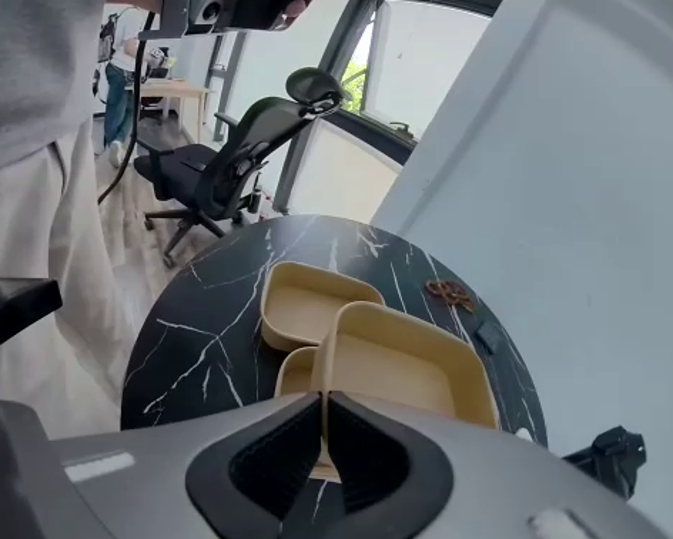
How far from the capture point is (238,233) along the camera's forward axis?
0.358 metres

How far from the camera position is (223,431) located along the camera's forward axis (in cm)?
5.8

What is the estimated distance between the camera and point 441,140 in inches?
21.72

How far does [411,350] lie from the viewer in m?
0.162

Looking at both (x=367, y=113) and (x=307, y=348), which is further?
(x=367, y=113)

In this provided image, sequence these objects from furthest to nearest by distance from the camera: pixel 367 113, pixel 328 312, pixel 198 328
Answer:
1. pixel 367 113
2. pixel 328 312
3. pixel 198 328

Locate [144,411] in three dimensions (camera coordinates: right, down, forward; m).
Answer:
(-0.175, 0.127, 0.129)

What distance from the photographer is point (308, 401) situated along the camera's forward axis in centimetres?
9.1

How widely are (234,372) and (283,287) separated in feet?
0.437

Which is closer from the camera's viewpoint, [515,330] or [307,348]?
[307,348]

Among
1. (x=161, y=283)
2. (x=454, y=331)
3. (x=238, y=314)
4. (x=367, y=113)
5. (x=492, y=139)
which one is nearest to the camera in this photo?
(x=238, y=314)

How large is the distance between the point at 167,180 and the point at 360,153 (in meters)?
0.995

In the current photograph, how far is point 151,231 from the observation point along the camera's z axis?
114.2cm

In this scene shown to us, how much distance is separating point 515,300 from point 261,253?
66.6cm

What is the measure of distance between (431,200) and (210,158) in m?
1.218

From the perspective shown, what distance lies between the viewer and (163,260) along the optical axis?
1.042 m

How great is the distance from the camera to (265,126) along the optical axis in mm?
740

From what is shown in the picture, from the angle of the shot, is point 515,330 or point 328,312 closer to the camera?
point 328,312

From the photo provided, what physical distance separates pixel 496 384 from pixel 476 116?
663 mm

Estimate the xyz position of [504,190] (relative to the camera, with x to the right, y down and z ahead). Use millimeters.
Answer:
(454, -222, 494)

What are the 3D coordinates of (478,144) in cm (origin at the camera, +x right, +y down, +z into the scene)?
(40.0, -35.8, 51.1)

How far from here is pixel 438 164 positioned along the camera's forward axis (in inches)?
22.71

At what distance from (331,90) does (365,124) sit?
1.214 ft
